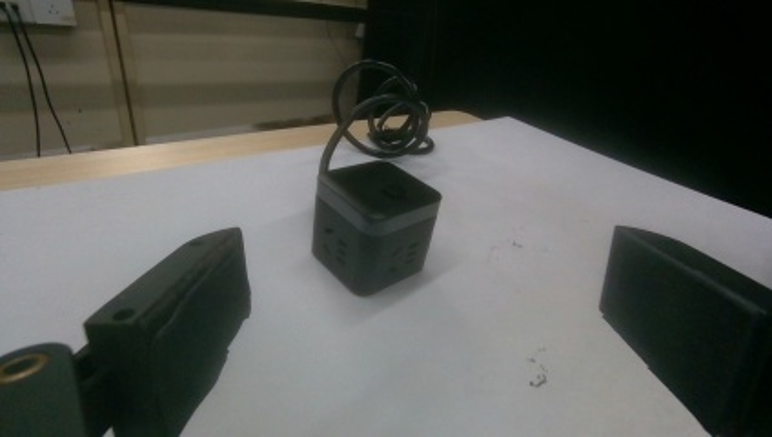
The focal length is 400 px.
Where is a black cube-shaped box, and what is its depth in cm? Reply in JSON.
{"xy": [375, 204], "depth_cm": 21.9}
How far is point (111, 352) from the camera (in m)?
0.06
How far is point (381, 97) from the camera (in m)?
0.33
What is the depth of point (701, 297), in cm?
6.5
